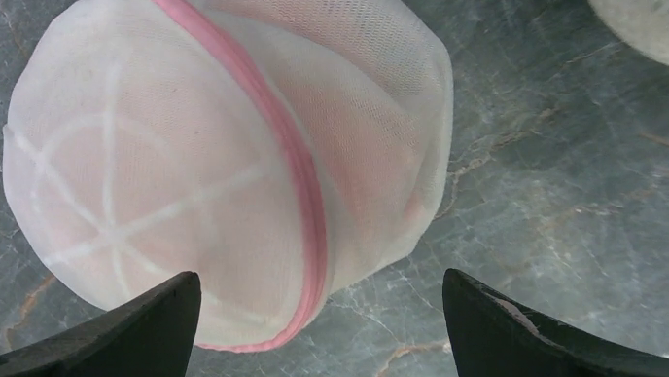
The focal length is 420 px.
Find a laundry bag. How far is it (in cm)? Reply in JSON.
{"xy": [228, 132], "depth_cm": 13.6}
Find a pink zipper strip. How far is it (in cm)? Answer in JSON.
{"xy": [216, 40], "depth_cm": 13.1}
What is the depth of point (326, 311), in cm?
23.2
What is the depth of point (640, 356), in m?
0.079
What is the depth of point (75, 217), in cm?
16.2
